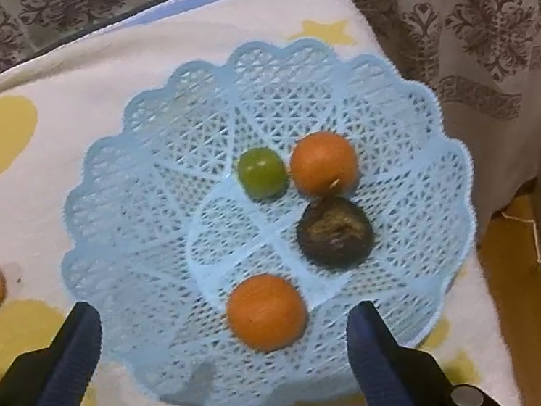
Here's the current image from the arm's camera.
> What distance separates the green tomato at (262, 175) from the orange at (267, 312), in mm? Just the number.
85
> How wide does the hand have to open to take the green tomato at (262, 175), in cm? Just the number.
2.7
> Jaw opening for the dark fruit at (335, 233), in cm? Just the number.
3.8
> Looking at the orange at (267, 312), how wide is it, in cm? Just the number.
3.7
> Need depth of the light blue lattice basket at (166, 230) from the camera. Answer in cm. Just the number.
27.5
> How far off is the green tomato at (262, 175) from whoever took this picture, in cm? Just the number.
25.5
